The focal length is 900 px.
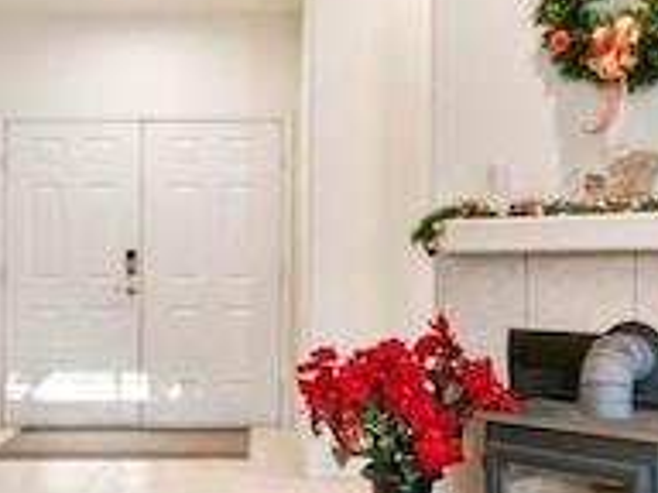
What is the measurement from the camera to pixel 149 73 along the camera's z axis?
18.8ft

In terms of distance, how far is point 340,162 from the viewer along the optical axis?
4211mm

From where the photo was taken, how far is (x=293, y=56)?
5.80 metres

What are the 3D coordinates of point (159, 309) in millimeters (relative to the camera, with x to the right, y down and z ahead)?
(-1110, 405, 5712)

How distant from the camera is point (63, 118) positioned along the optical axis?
569cm

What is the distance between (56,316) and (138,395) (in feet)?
2.42

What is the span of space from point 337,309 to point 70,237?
7.52 feet

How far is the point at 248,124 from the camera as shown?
5.74 meters

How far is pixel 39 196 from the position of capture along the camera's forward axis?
5.68m

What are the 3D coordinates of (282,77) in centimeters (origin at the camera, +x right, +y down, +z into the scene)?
(-32, -110, 578)

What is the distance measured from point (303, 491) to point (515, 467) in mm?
1613

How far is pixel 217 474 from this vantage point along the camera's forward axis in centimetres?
421

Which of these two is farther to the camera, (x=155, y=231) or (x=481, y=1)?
(x=155, y=231)

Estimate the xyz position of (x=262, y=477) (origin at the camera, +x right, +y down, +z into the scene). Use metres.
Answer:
(-0.33, 1.07, 4.17)

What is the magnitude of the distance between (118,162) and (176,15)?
3.37 feet

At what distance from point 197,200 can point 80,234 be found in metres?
0.79

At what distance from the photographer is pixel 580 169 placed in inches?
110

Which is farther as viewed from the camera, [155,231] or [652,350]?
[155,231]

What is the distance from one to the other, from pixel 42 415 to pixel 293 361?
163 centimetres

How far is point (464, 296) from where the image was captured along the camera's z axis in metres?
3.04
